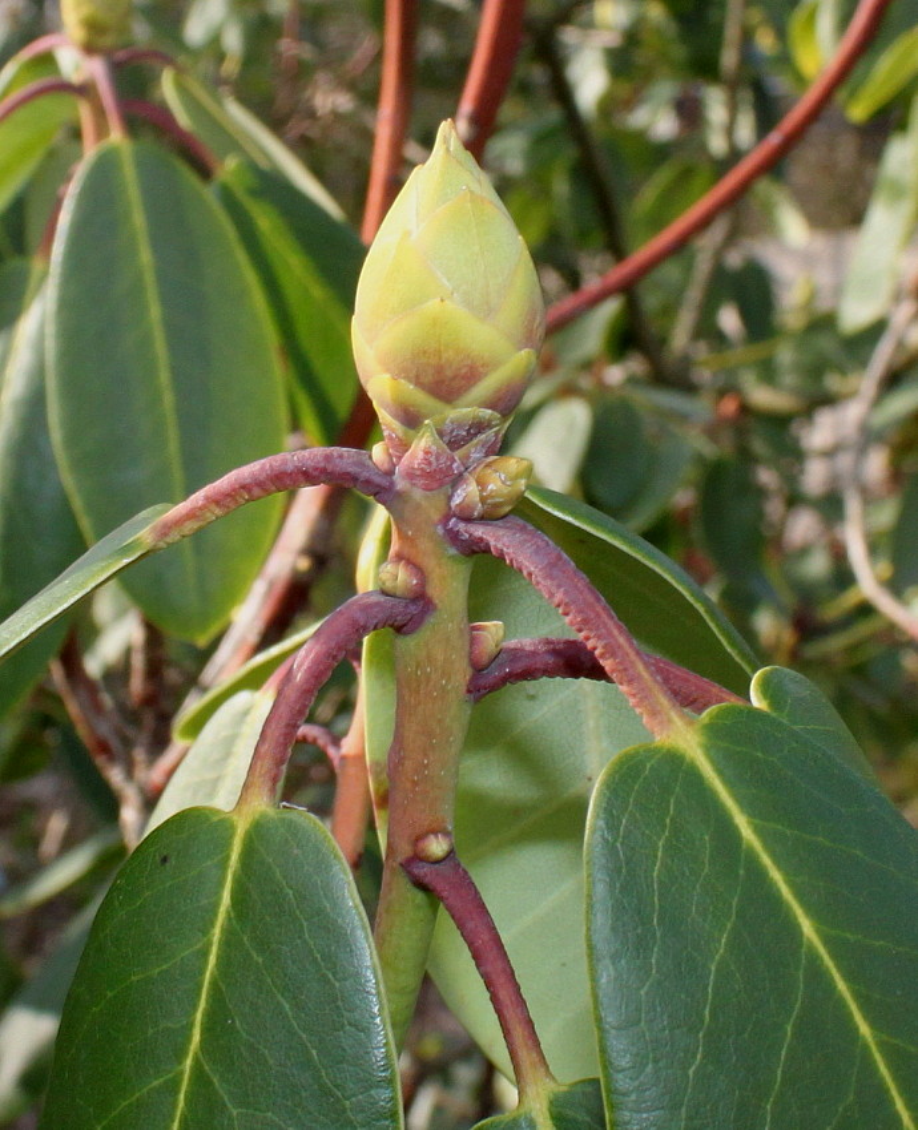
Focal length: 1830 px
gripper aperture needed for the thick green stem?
roughly 0.7 cm
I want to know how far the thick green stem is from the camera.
roughly 17.4 cm
